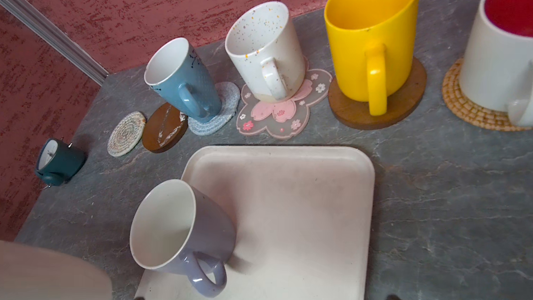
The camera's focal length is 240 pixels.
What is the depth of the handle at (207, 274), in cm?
23.0
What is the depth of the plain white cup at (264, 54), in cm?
30.4
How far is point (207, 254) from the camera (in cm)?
25.1
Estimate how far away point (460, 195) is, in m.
0.221
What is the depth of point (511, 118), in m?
0.205
